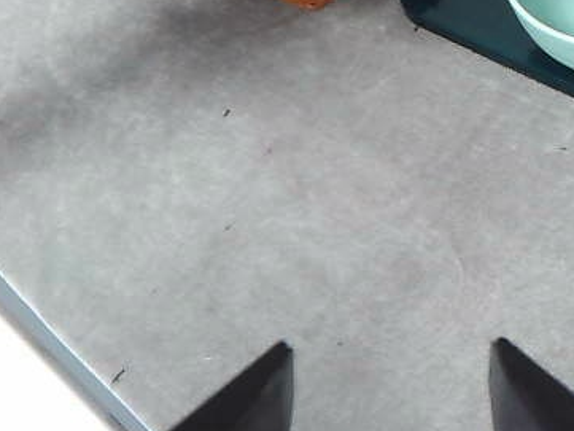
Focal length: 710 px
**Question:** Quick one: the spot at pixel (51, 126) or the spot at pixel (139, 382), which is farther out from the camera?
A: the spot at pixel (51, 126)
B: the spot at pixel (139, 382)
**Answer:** A

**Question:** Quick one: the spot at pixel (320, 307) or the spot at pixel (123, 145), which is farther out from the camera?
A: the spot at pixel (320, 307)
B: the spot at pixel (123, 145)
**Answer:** B

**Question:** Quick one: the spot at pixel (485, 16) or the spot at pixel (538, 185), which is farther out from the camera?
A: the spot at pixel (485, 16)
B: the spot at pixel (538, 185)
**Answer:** A

